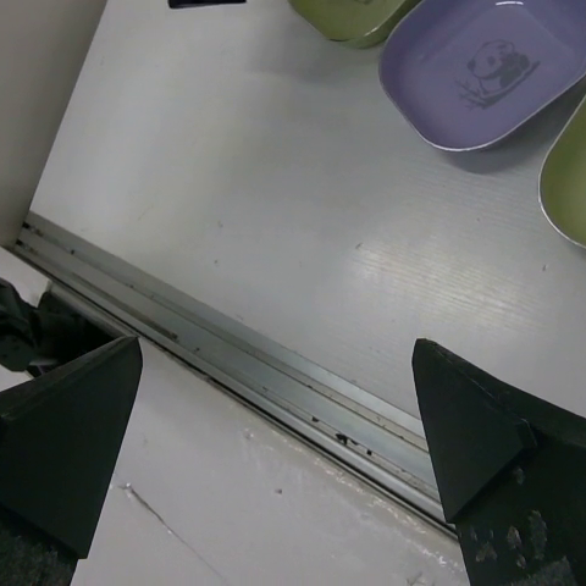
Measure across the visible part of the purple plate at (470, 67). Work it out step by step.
Actual span ≈ 14.8 cm
Edges: (380, 75), (582, 75)
Span in pixels = 582 − 380 = 202 px
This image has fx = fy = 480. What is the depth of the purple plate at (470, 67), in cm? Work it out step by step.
Distance = focal length × actual span / span in pixels = 480 × 14.8 / 202 = 35.2 cm
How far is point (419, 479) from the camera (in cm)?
35.8
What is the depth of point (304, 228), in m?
0.446
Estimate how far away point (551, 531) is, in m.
0.070
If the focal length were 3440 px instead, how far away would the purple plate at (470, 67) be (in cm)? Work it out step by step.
Distance = focal length × actual span / span in pixels = 3440 × 14.8 / 202 = 252.0 cm
